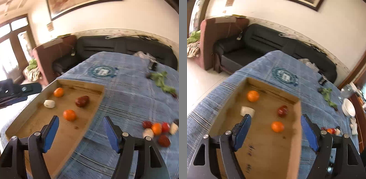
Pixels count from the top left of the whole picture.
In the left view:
distance from camera to the shallow cardboard box at 96,108?
Options: 9.5 centimeters | 19.8 centimeters | 2.2 centimeters | 4.6 centimeters
Answer: 19.8 centimeters
Compute the norm of the vector from the shallow cardboard box at 96,108 to the point at 11,84.
Options: 34.8 centimeters | 12.5 centimeters | 24.7 centimeters | 17.6 centimeters
Answer: 17.6 centimeters
From where the camera stands, is the point at 11,84 or the point at 39,57 closer?
Options: the point at 39,57 | the point at 11,84
Answer: the point at 11,84
camera to the point at 109,65 distance pls
Options: 27.1 centimeters | 46.1 centimeters
Answer: 46.1 centimeters
What is the depth value of the point at 142,126?
Options: 17.6 centimeters | 31.4 centimeters
Answer: 17.6 centimeters
Need to know how much deeper the point at 36,39 is than the point at 67,52.
Options: 207.0 centimeters | 85.1 centimeters | 132.8 centimeters | 322.9 centimeters
Answer: 85.1 centimeters
